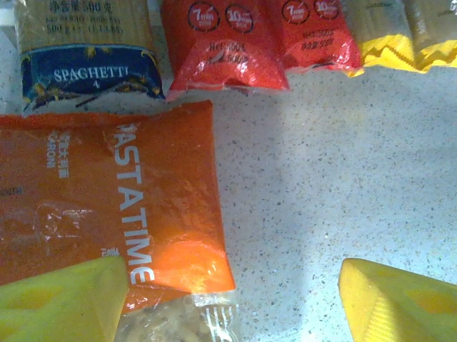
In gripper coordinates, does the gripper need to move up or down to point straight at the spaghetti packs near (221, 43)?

up

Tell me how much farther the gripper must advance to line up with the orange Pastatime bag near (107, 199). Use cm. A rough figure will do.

8 cm

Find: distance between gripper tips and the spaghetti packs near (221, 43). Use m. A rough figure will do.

0.14 m

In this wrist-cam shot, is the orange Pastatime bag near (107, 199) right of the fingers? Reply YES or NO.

NO

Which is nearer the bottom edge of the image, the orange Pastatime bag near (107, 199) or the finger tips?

the finger tips

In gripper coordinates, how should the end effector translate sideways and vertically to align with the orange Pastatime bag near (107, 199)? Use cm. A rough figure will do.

8 cm left; 3 cm down

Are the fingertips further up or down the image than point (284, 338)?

up

